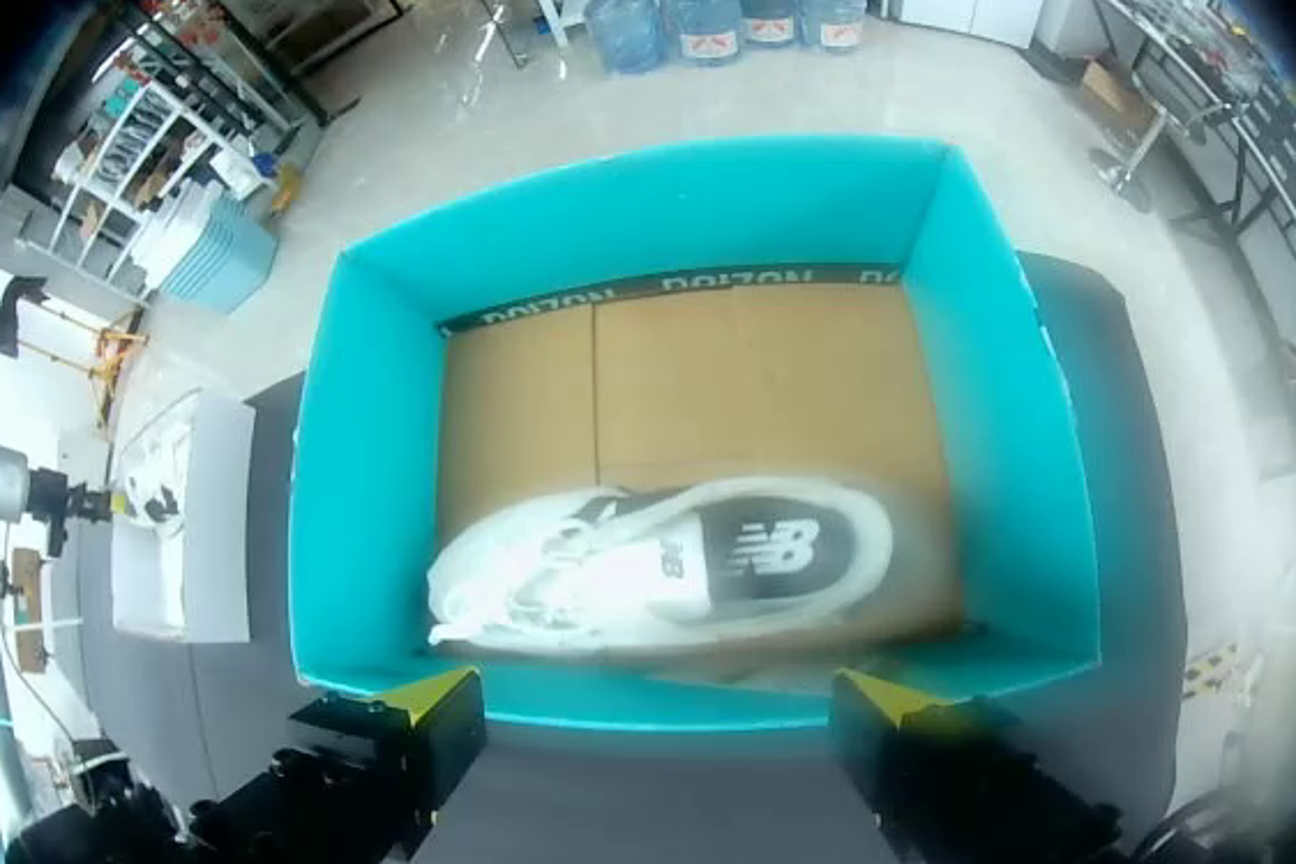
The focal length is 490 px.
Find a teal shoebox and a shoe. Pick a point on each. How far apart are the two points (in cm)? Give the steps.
Teal shoebox: pixel (895, 206), depth ≈ 24.7 cm
Shoe: pixel (593, 570), depth ≈ 24.4 cm
Gap across the image ≈ 29.2 cm
Depth gap = 24.7 - 24.4 = 0.3 cm
Distance = √(gap across the image² + depth gap²) = √(29.2² + 0.3²) = 29.2 cm
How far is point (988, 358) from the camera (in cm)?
22.4
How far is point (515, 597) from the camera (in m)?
0.254
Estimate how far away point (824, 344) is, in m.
0.332
